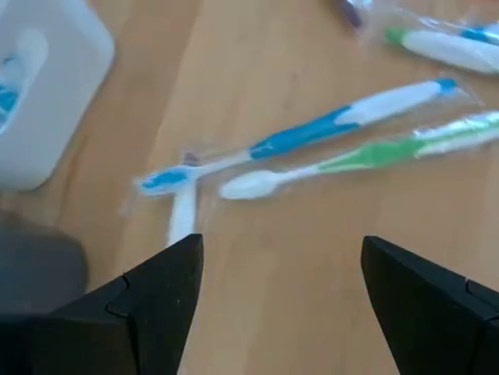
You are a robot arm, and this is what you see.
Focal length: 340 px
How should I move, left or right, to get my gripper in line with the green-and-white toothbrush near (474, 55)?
right
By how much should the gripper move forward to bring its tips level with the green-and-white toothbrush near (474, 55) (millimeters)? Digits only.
96
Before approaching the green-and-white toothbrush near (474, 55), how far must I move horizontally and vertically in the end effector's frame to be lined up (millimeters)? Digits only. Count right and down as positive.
109, -62
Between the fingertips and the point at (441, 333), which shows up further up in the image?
the fingertips
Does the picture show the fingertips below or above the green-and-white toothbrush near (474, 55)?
below
